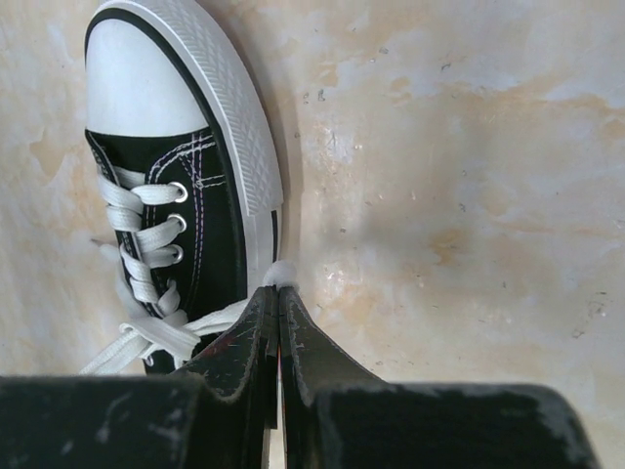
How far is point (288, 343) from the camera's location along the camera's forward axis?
93mm

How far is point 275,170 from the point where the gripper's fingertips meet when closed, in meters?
0.055

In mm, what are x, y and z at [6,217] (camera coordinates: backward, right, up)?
(-328, -250, 14)

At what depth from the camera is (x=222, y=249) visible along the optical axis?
0.177m

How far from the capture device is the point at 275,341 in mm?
106

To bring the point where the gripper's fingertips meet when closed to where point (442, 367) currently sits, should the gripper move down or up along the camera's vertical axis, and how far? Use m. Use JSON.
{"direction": "down", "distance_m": 0.032}

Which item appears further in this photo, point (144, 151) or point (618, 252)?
point (144, 151)

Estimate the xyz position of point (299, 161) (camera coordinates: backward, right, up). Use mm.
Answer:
(-177, -6, 30)

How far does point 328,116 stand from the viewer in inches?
6.49

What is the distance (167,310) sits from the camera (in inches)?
7.18

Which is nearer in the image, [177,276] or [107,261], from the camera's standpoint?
[177,276]

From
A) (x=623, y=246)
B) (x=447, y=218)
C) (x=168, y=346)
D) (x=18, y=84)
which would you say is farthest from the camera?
(x=18, y=84)

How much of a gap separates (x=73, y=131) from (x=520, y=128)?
9.56 inches

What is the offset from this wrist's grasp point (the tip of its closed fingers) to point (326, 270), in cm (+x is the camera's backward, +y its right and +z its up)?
(-3.8, 1.8, 0.6)

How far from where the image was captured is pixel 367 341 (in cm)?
18.6

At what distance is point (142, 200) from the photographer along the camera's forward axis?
0.570 feet

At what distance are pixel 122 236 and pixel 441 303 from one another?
0.133 meters

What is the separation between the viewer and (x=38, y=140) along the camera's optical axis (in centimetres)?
27.3

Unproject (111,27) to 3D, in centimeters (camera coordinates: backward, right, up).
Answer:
(-15.6, -7.7, 7.9)

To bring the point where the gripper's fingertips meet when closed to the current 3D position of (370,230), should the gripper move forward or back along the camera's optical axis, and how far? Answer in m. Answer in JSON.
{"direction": "forward", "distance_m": 0.021}

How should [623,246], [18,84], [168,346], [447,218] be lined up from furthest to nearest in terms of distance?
[18,84]
[168,346]
[447,218]
[623,246]

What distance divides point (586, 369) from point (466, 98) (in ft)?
0.324

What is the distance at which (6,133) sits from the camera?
0.291 metres

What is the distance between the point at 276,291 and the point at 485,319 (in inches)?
3.09

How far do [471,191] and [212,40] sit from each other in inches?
4.28

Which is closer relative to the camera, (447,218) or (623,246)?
(623,246)

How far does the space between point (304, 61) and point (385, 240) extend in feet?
0.251
